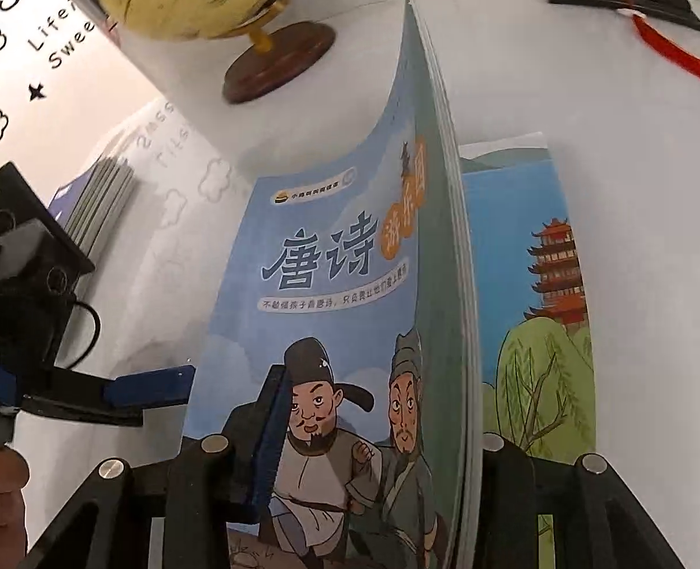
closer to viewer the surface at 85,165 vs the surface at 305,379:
The surface at 305,379
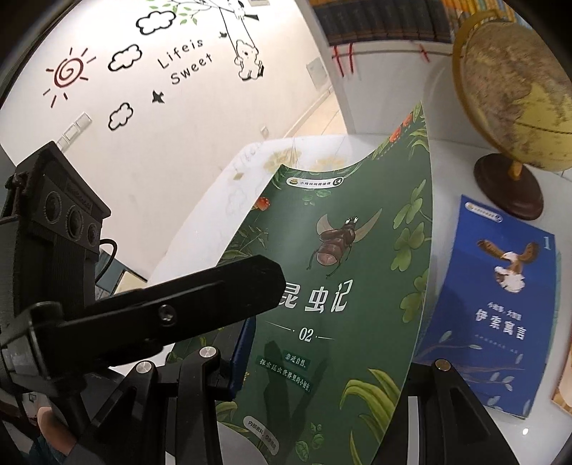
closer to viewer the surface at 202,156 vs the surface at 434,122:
The surface at 434,122
